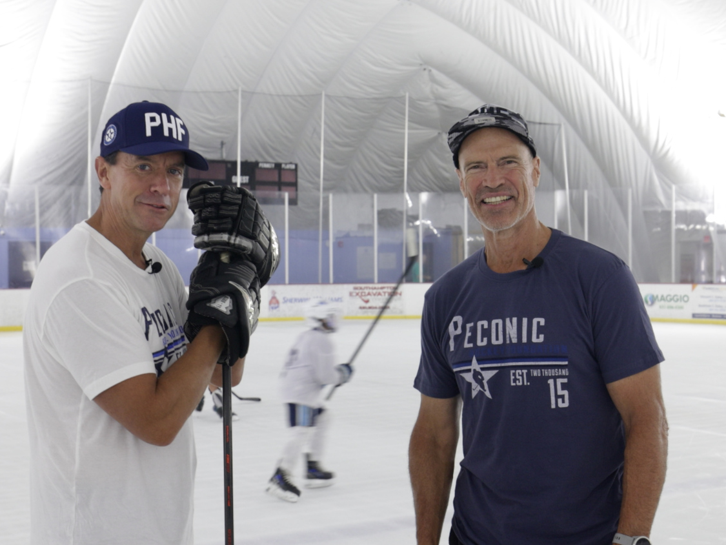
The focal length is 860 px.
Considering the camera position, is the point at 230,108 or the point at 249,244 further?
the point at 230,108

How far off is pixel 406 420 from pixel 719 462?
9.16 ft

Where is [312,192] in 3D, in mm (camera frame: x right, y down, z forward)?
(-1425, -2252, 24061)

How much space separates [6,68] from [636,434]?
76.9 feet

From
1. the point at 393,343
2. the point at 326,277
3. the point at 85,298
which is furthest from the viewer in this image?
the point at 326,277

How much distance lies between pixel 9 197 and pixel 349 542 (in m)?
17.9

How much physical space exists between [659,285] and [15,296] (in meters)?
15.7

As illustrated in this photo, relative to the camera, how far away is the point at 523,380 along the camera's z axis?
1850 mm

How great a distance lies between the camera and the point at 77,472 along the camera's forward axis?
1799mm

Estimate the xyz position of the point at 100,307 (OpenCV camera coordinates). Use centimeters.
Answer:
(-54, 7, 176)

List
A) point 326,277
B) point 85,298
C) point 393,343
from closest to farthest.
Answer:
point 85,298 < point 393,343 < point 326,277

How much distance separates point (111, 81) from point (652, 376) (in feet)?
78.6

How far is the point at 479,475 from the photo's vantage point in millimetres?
1930

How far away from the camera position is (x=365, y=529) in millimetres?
4591

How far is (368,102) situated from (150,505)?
80.5ft

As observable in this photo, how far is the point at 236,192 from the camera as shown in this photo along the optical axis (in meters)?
1.99

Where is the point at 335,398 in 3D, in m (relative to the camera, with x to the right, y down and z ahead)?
(-0.29, 1.33, 9.09)

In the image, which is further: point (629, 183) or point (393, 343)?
point (629, 183)

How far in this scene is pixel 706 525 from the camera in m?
4.61

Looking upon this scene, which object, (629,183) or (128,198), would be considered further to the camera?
(629,183)

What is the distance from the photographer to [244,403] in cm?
896

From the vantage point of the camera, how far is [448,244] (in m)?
24.2

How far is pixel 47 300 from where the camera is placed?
5.80 ft
